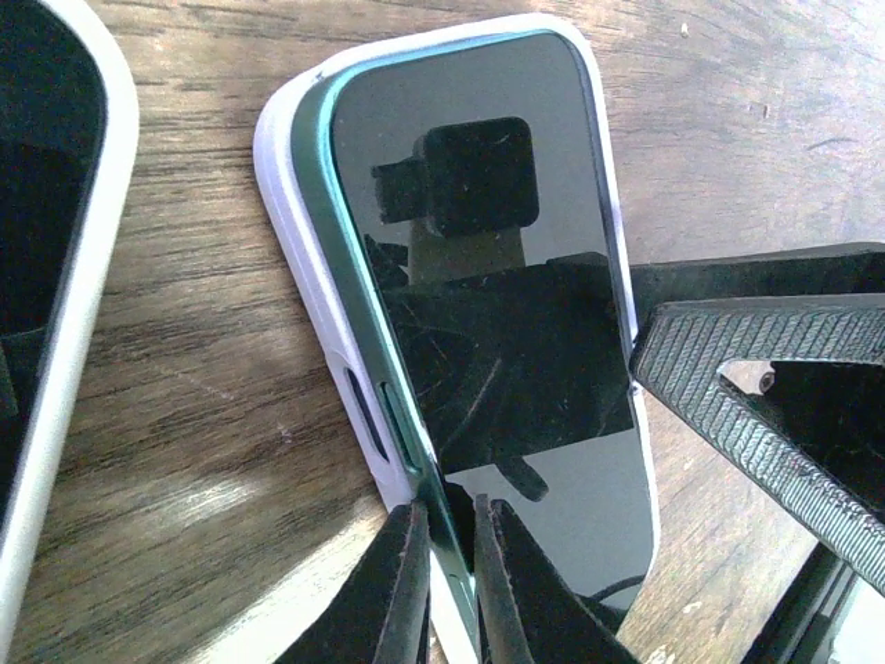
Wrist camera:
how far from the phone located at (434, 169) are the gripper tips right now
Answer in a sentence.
The gap from the gripper tips to the phone located at (434, 169) is around 61 millimetres.
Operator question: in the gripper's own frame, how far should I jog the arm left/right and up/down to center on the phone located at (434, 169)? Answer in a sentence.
The in-plane displacement from the gripper axis to the phone located at (434, 169) amounts to 3 millimetres to the left and 60 millimetres up.
